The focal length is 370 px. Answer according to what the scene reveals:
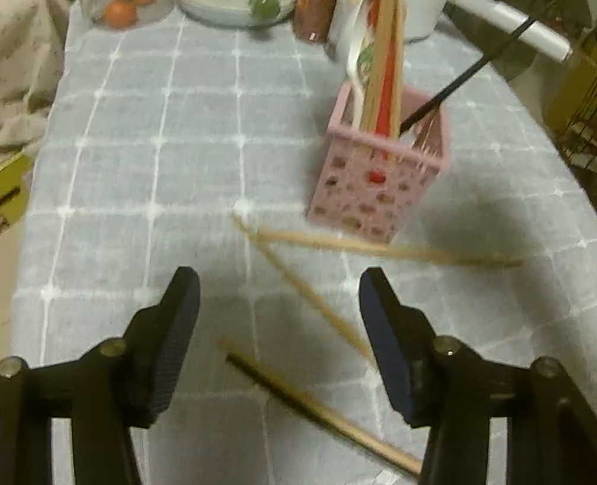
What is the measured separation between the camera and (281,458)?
0.191 m

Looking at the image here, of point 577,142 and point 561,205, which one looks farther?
point 577,142

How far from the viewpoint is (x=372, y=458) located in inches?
7.76

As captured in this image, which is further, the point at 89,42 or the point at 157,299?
the point at 89,42

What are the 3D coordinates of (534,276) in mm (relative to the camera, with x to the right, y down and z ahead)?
(216, 40, 285)

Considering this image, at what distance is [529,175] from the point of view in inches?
13.85

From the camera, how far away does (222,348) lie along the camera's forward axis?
220 millimetres

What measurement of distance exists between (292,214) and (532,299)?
0.224 meters

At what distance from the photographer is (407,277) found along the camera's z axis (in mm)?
267

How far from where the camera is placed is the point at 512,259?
29.0 cm

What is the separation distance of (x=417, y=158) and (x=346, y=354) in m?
0.130

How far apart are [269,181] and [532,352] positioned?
10.38 inches

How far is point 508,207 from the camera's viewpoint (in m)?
0.322

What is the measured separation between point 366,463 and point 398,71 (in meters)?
0.254

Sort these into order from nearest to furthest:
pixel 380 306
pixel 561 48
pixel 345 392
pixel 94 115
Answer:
pixel 380 306 < pixel 345 392 < pixel 94 115 < pixel 561 48

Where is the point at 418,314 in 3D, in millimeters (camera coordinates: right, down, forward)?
(33, 21, 96)

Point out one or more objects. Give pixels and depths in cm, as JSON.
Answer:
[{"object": "pink utensil holder", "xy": [377, 175], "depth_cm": 21.7}, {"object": "thin black stick", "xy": [466, 73], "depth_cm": 21.0}, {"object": "white spoon", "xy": [354, 48], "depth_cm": 21.1}, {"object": "grey checked tablecloth", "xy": [152, 144], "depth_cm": 28.4}]

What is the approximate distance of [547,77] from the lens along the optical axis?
0.957m
